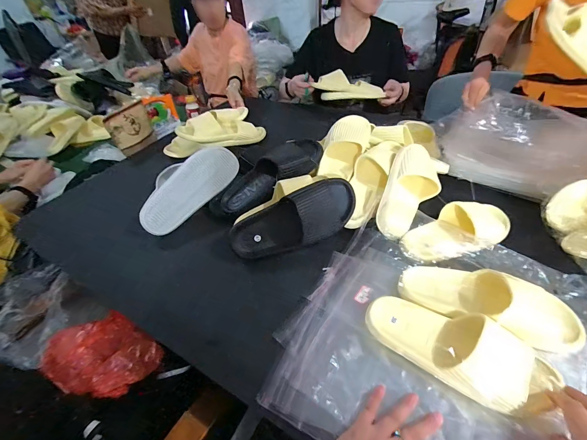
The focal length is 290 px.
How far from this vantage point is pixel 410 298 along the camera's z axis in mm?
483

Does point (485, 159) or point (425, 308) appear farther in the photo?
point (485, 159)

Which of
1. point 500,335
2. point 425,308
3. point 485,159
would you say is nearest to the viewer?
point 500,335

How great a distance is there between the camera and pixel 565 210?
0.517 metres

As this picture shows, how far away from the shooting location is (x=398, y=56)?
125.9 centimetres

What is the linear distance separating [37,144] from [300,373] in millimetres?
1513

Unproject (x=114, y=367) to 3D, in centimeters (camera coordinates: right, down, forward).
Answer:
(-37.6, 31.2, 60.2)

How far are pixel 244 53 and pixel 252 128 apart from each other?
701mm

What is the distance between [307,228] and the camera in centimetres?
55.5

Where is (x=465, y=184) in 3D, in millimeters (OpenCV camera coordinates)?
(411, -86, 684)

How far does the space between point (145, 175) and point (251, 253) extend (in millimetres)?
731

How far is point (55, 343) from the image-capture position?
664mm

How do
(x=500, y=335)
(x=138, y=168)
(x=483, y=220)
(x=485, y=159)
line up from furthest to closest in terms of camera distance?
(x=138, y=168)
(x=485, y=159)
(x=483, y=220)
(x=500, y=335)

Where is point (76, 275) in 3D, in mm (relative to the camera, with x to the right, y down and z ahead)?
(-576, 147, 760)

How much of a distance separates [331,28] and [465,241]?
1.035 m

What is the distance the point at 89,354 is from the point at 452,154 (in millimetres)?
966

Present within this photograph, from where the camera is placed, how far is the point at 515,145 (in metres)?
0.651

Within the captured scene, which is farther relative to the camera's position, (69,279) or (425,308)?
(69,279)

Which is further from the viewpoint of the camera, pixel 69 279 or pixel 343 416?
pixel 69 279

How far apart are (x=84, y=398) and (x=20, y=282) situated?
0.440 meters

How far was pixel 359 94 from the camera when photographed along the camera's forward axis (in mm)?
1027

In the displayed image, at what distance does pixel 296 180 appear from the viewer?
0.630 metres

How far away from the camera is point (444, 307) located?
0.466m
